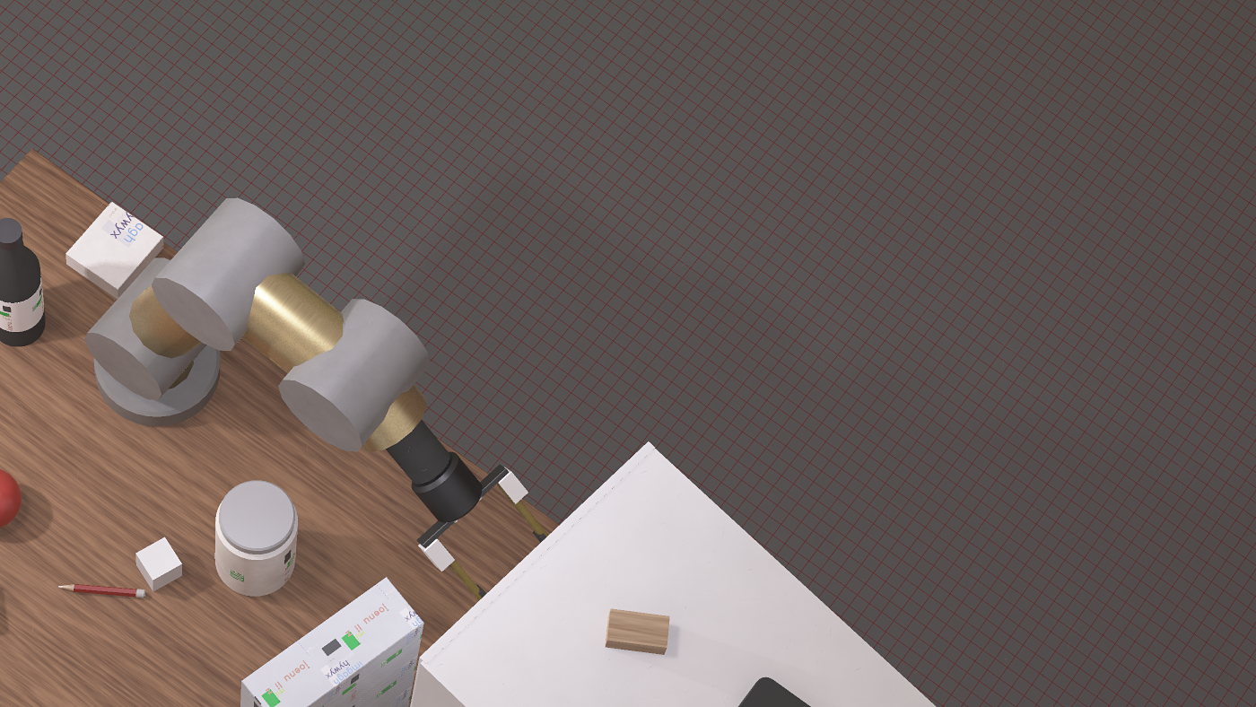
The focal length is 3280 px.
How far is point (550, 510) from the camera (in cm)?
463.4
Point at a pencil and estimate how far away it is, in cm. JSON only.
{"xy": [105, 590], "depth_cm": 354.1}
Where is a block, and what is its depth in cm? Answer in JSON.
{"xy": [637, 632], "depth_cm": 304.2}
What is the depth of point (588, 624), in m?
3.061
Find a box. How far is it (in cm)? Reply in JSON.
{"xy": [115, 250], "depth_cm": 368.6}
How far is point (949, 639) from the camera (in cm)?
462.6
